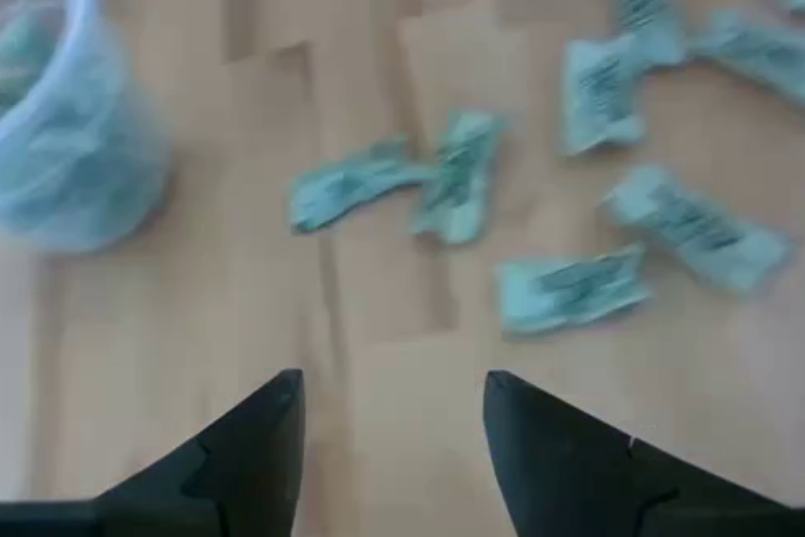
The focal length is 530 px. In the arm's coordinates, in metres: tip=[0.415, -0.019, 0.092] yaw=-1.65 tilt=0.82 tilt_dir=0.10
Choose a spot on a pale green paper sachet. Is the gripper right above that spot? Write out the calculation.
Pale green paper sachet: at (731, 252)
Spot straight below the gripper: (422, 458)
Offset right in the picture ≈ 0.109 m
Offset up in the picture ≈ 0.063 m
Picture right, in the arm's axes = (cos(yaw), sin(yaw)) = (cos(-1.65), sin(-1.65)) = (-0.079, -0.997)
Picture up, in the arm's axes = (-sin(yaw), cos(yaw)) = (0.997, -0.079)
Move = offset right × picture right + offset up × picture up = 0.109 × (-0.079, -0.997) + 0.063 × (0.997, -0.079) = (0.054, -0.114) m
Target = tip + move = (0.415, -0.019) + (0.054, -0.114) = (0.469, -0.133) m
Distance to move = √(0.054² + (-0.114)²) = 0.126 m
Lined up (within 0.02 m)? 0.126 ≥ 0.02, so no
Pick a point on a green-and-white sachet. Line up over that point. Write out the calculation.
Green-and-white sachet: at (450, 214)
Spot straight below the gripper: (422, 458)
Offset right in the picture ≈ 0.017 m
Offset up in the picture ≈ 0.089 m
Picture right, in the arm's axes = (cos(yaw), sin(yaw)) = (cos(-1.65), sin(-1.65)) = (-0.079, -0.997)
Picture up, in the arm's axes = (-sin(yaw), cos(yaw)) = (0.997, -0.079)
Move = offset right × picture right + offset up × picture up = 0.017 × (-0.079, -0.997) + 0.089 × (0.997, -0.079) = (0.087, -0.024) m
Target = tip + move = (0.415, -0.019) + (0.087, -0.024) = (0.502, -0.043) m
Distance to move = √(0.087² + (-0.024)²) = 0.090 m
Lined up before moving (within 0.02 m)? 0.090 ≥ 0.02, so no
